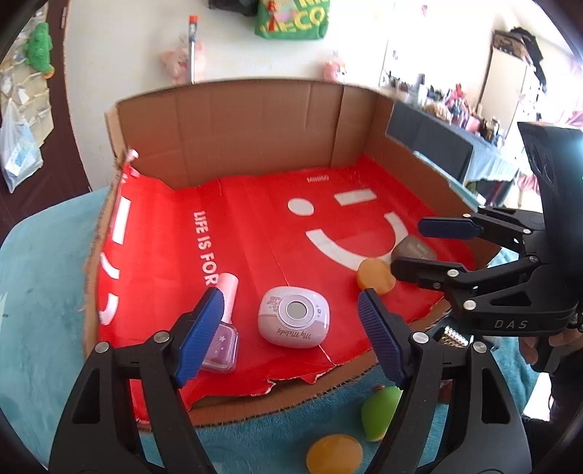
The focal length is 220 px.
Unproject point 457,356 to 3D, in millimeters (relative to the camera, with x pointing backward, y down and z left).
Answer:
(-57, 47, -63)

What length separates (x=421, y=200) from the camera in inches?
10.50

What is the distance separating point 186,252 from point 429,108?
4.907 feet

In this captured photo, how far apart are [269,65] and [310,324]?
1.132 metres

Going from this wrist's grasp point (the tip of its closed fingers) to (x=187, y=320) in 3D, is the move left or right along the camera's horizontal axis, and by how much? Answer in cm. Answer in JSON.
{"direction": "left", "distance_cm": 4.3}

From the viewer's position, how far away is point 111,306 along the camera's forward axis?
0.115 metres

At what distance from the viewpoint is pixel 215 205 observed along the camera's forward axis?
0.250 meters

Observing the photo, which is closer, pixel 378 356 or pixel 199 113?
pixel 378 356

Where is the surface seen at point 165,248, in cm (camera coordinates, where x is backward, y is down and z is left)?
(-19.1, 1.5, 11.8)

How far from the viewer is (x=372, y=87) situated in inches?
42.73

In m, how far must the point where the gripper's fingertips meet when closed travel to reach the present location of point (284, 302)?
0.025

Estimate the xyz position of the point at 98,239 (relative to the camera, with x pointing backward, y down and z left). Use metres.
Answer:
(-0.120, 0.005, 0.140)

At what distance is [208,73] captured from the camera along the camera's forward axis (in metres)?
0.798

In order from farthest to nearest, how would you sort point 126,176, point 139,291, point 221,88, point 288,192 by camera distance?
1. point 288,192
2. point 221,88
3. point 126,176
4. point 139,291

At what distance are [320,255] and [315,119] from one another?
0.606 feet

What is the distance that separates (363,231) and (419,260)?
12.2cm

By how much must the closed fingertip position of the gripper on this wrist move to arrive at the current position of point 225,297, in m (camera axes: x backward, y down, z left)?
(-0.027, 0.013, 0.047)

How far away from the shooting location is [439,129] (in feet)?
2.846

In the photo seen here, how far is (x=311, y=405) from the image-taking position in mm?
123

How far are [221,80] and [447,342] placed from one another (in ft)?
1.107

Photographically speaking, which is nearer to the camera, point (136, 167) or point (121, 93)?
point (136, 167)

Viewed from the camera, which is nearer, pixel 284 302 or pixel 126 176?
pixel 284 302

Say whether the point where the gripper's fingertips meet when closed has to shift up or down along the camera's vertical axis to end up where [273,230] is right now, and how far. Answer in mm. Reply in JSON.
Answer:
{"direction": "up", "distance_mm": 37}

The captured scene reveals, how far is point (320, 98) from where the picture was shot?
255 millimetres

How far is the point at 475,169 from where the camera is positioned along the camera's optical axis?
2.712 ft

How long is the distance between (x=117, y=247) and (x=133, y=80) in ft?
3.484

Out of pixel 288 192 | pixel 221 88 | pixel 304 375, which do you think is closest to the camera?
pixel 304 375
